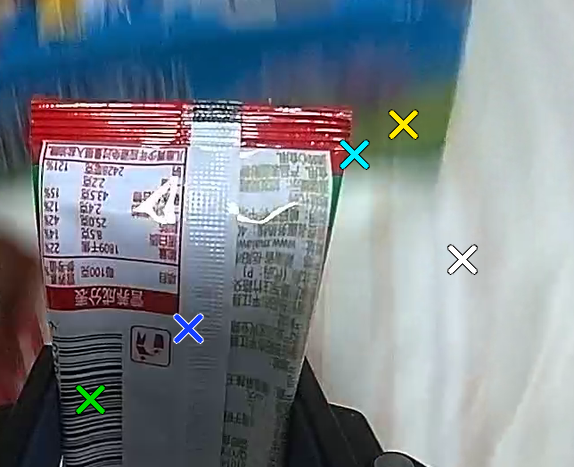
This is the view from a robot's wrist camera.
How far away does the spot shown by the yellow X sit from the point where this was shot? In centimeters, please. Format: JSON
{"estimate_cm": 22.7}
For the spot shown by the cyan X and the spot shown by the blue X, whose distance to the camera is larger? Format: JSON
{"estimate": "spot shown by the cyan X"}
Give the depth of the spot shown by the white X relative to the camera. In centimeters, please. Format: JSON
{"estimate_cm": 23.2}
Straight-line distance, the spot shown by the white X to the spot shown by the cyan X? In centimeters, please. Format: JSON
{"estimate_cm": 6.7}
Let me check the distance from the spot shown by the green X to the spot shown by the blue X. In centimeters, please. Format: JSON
{"estimate_cm": 2.3}
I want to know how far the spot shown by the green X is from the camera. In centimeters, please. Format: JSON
{"estimate_cm": 9.3}
